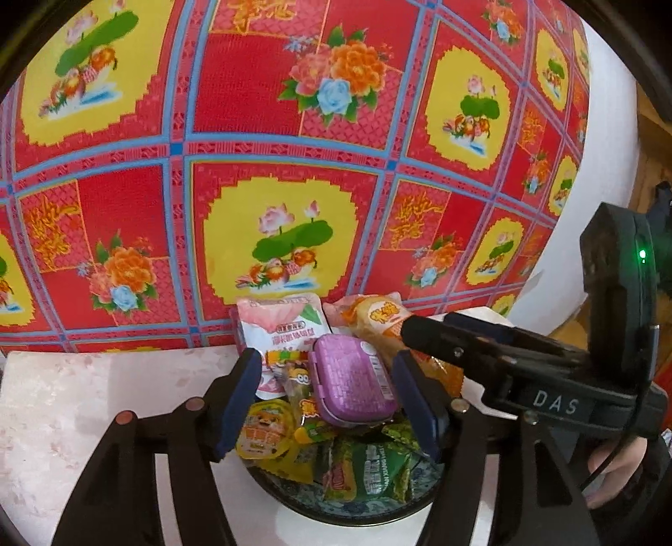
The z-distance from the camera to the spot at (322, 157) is 152 mm.
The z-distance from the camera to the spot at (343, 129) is 144 mm.
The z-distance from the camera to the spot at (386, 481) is 103 mm.
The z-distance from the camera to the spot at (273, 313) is 171 mm.
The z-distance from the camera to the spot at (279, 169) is 148 mm.
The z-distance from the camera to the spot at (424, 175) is 186 mm.
